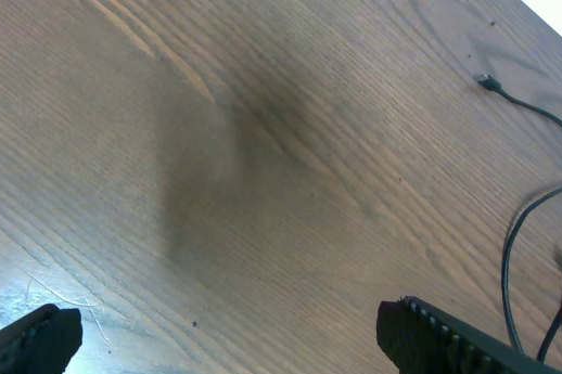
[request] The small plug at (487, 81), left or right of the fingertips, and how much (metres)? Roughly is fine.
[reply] 0.28 metres right to line up with the small plug at (487, 81).
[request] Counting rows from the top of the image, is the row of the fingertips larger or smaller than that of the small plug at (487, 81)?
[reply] The row number is larger for the fingertips.
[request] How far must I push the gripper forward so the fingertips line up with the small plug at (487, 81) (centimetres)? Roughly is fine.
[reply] Around 32 centimetres forward.
